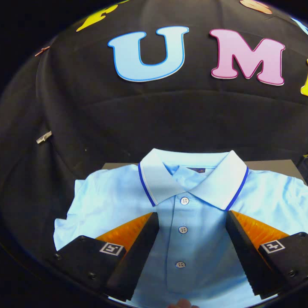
Distance, the black cloth wall at pixel (189,115) to the light blue polo shirt at pixel (189,205) (millimeters)? No need to be exact. Reply in plain English.
Answer: Straight line: 546 mm.
how far away is the light blue polo shirt at pixel (189,205) from the camera in this shot
(in millimeters) No need to be exact. Reply in plain English.
Answer: About 146 mm.
Can you tell me whether the surface at (257,182) or the black cloth wall at pixel (189,115) is closer to the camera? Reply in plain English.
Answer: the surface at (257,182)
